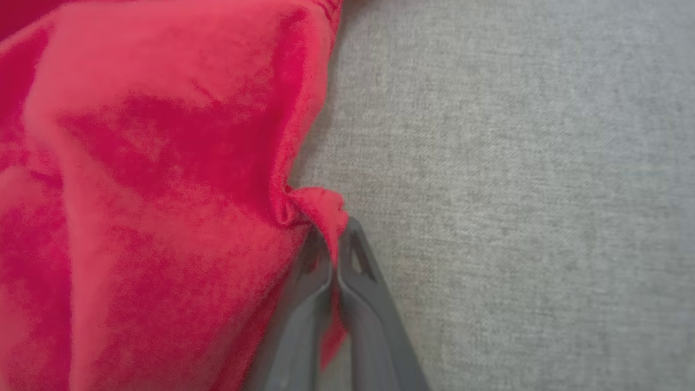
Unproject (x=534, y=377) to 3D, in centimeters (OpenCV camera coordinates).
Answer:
(4.9, 4.7, 8.7)

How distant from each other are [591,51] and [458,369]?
11.8 centimetres

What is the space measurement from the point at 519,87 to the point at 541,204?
42 mm

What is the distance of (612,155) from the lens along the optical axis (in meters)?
0.107

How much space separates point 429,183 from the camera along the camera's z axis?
0.350 ft

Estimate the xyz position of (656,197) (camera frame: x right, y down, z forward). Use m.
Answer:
(0.093, 0.001, 0.101)

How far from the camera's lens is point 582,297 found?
9.2 cm

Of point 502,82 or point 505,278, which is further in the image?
point 502,82

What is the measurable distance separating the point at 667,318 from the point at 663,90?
0.077 metres

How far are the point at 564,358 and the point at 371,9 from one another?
133 mm

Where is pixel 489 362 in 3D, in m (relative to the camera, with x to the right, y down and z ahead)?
(0.038, 0.044, 0.089)

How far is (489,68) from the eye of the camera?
12.2 cm

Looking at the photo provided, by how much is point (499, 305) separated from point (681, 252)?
56 millimetres

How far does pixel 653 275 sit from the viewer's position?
93mm

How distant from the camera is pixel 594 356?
0.087m

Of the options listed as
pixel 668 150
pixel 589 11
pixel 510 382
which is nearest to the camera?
pixel 510 382

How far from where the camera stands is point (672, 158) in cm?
10.6

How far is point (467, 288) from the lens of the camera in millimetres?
95

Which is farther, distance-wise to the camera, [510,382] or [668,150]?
[668,150]

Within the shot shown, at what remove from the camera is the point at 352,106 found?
11.9 centimetres

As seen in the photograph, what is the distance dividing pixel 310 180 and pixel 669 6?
0.510ft

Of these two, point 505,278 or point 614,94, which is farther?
point 614,94

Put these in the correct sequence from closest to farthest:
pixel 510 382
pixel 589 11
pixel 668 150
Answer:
pixel 510 382, pixel 668 150, pixel 589 11
